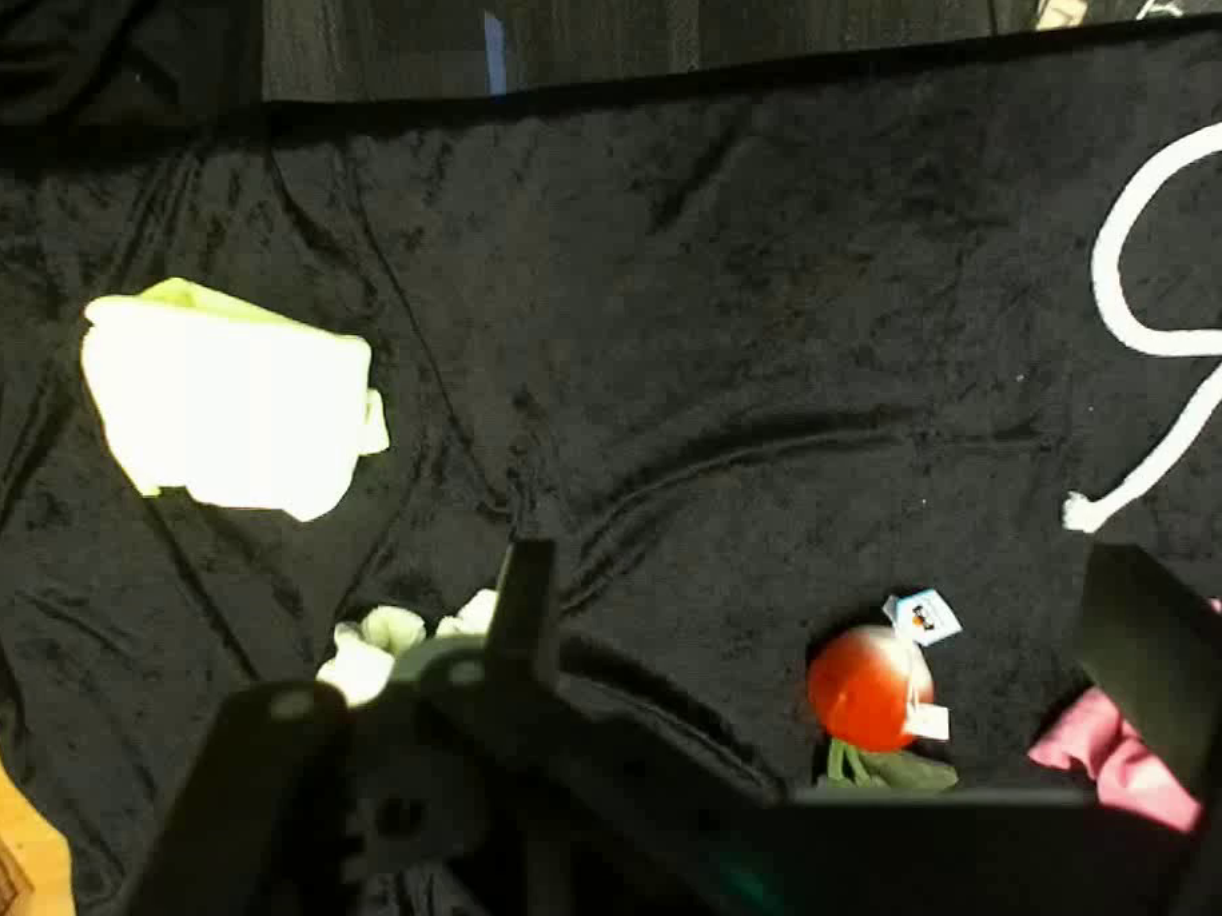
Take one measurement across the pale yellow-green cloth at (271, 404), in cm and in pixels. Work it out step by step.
Actual size ≈ 17.0 cm
Edges: (83, 375), (385, 423)
Apparent size = √((385 - 83)² + (423 - 375)²) = 306 px
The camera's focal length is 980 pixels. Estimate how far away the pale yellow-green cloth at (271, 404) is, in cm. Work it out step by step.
Depth = focal length × actual size / apparent size = 980 × 17.0 / 306 = 54.4 cm
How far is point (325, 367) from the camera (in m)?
0.543
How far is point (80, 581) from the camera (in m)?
0.630
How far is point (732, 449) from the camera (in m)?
0.619
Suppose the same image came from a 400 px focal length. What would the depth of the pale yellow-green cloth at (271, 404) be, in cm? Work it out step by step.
Depth = focal length × actual size / apparent size = 400 × 17.0 / 306 = 22.2 cm
